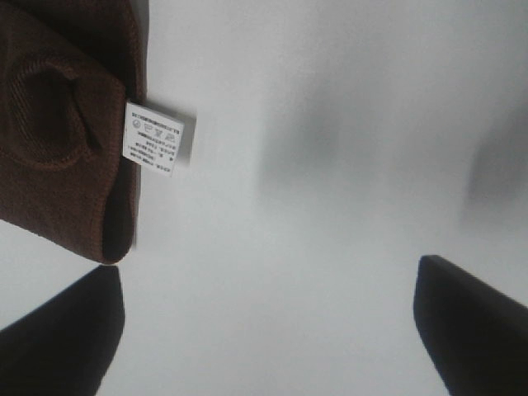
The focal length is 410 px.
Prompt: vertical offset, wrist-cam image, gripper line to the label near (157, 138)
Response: 3.0 cm up.

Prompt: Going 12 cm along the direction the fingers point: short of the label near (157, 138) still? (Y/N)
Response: N.

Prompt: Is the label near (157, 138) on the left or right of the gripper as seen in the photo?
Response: Left.

